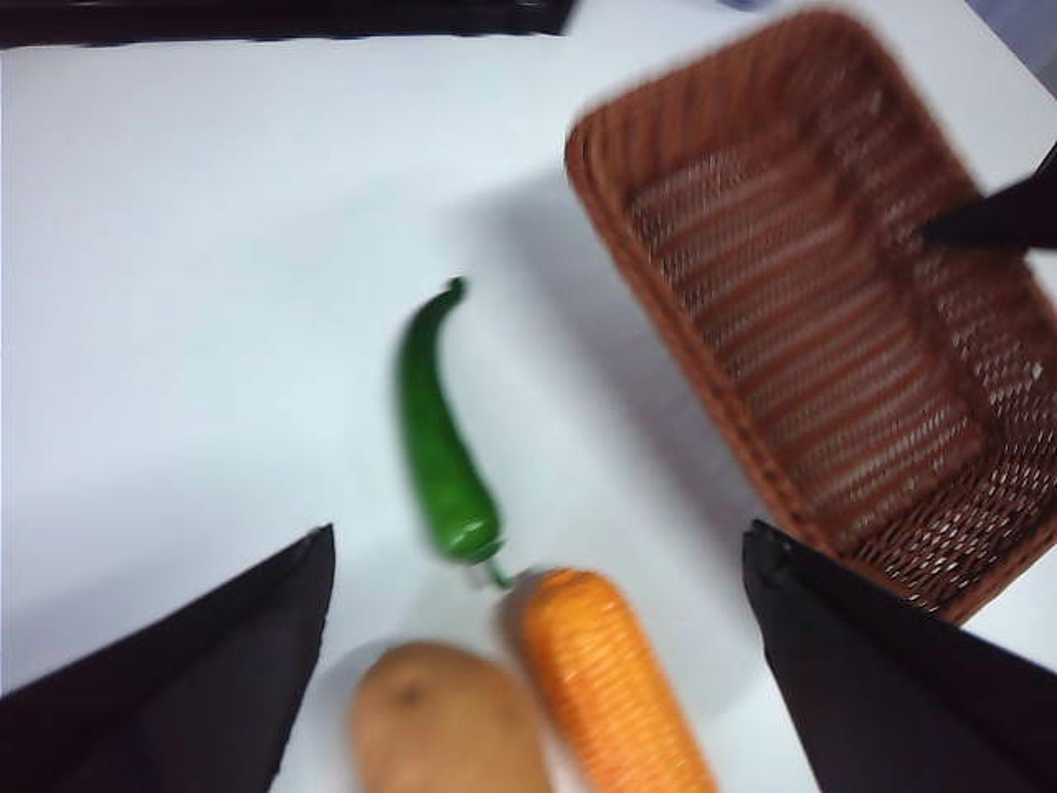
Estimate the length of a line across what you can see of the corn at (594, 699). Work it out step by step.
Actual span ≈ 4.6 cm
Opposite edges: (554, 719), (659, 668)
Span in pixels = √((659 - 554)² + (719 - 668)²) = 117 px
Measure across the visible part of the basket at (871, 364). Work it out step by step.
Actual span ≈ 26.6 cm
Opposite edges: (697, 62), (1016, 574)
Span in pixels = √((1016 - 697)² + (574 - 62)²) = 603 px
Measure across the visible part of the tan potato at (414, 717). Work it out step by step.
Actual span ≈ 6.5 cm
Opposite edges: (350, 717), (535, 717)
Span in pixels = 535 - 350 = 185 px
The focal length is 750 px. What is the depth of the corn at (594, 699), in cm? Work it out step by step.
Distance = focal length × actual span / span in pixels = 750 × 4.6 / 117 = 29.5 cm
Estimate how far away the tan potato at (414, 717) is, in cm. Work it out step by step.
Distance = focal length × actual span / span in pixels = 750 × 6.5 / 185 = 26.4 cm
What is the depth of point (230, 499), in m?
0.33
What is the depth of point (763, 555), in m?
0.12
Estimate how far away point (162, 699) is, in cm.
8.1
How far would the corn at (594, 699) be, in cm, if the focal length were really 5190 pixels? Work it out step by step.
Distance = focal length × actual span / span in pixels = 5190 × 4.6 / 117 = 204.1 cm
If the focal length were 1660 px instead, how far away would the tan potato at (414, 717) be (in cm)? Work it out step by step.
Distance = focal length × actual span / span in pixels = 1660 × 6.5 / 185 = 58.3 cm
